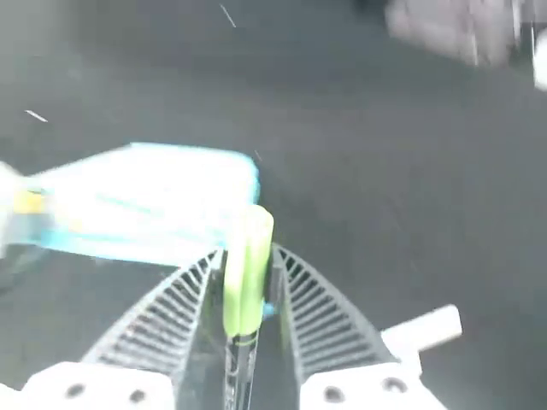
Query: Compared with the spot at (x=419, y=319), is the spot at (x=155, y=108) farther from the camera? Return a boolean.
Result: true
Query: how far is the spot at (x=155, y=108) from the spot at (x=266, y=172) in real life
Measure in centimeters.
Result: 14.7cm
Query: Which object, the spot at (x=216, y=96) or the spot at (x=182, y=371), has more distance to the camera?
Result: the spot at (x=216, y=96)
